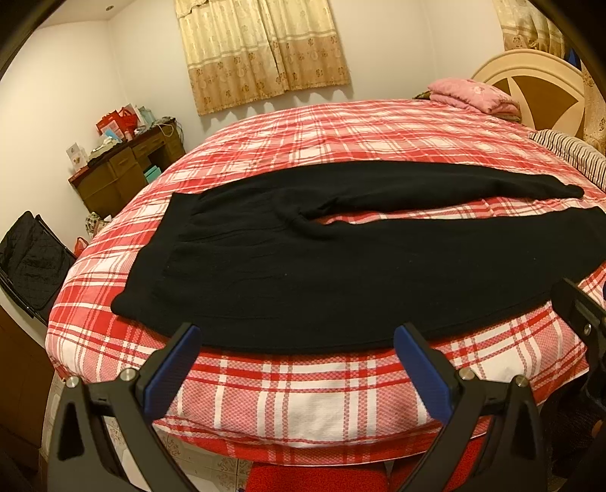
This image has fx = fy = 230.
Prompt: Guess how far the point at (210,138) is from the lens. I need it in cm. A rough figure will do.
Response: 89 cm.

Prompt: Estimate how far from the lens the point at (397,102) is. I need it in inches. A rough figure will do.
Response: 39 in.

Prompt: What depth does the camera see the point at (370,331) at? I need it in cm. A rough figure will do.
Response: 16 cm.

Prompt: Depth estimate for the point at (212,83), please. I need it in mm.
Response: 1696 mm.

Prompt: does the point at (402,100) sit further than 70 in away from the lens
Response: Nope.

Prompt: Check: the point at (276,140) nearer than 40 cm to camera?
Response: Nope.

